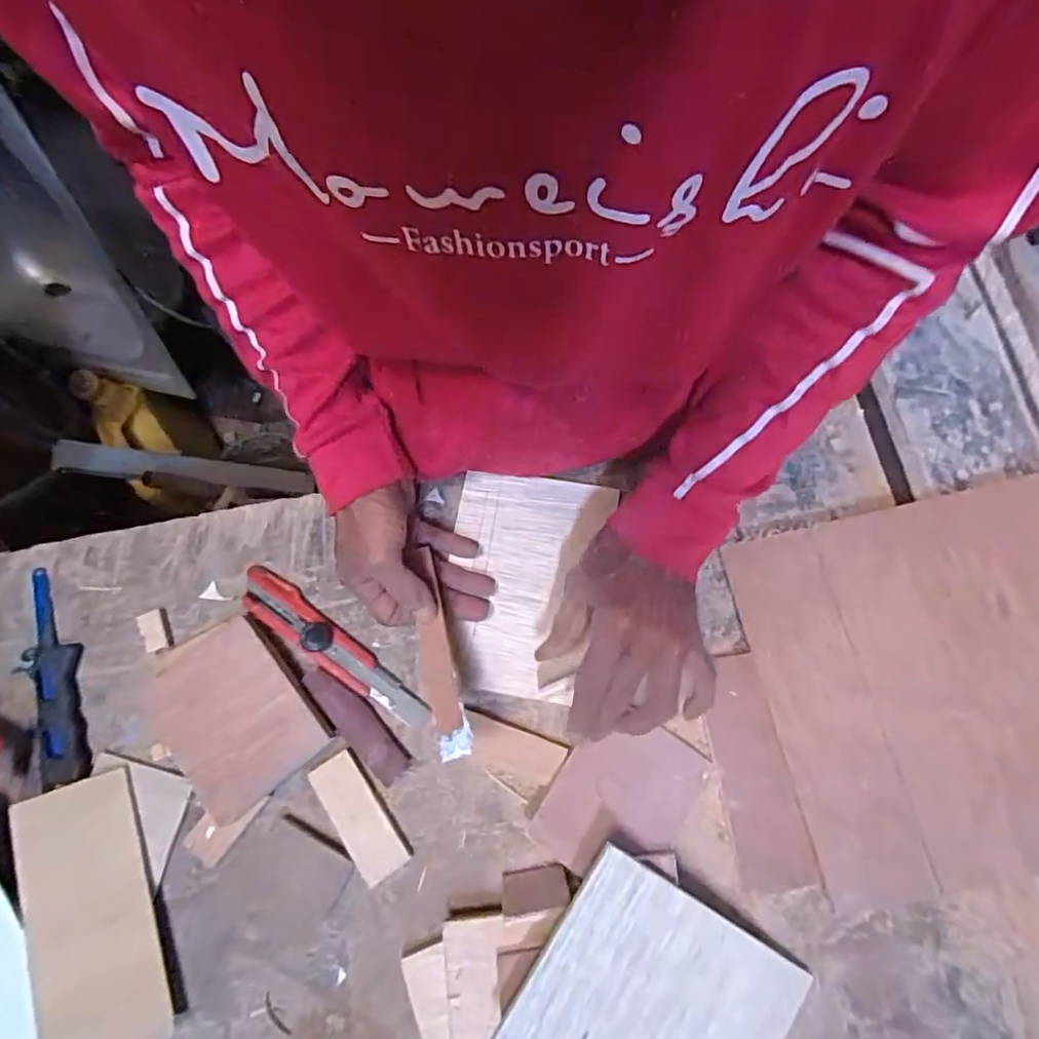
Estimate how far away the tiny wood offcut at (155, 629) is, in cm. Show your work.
Edges: (148, 611), (163, 652)
Actual size ~ 3.3 cm
Size in the image = sqrt((163 - 148)**2 + (652 - 611)**2) = 44 px
Focal length ~ 620 px
Depth = focal length * actual size / size in the image = 620 * 3.3 / 44 = 46.5 cm
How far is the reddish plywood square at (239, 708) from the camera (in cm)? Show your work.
Edges: (176, 646), (272, 791)
Actual size ~ 12.2 cm
Size in the image = sqrt((272 - 176)**2 + (791 - 646)**2) = 174 px
Depth = focal length * actual size / size in the image = 620 * 12.2 / 174 = 43.5 cm
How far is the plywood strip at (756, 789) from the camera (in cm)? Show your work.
Edges: (726, 657), (783, 892)
Actual size ~ 17.2 cm
Size in the image = sqrt((783 - 726)**2 + (892 - 657)**2) = 242 px
Depth = focal length * actual size / size in the image = 620 * 17.2 / 242 = 44.1 cm
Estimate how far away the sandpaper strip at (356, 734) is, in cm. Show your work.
Edges: (311, 668), (400, 777)
Actual size ~ 10.0 cm
Size in the image = sqrt((400 - 311)**2 + (777 - 668)**2) = 141 px
Depth = focal length * actual size / size in the image = 620 * 10.0 / 141 = 44.0 cm
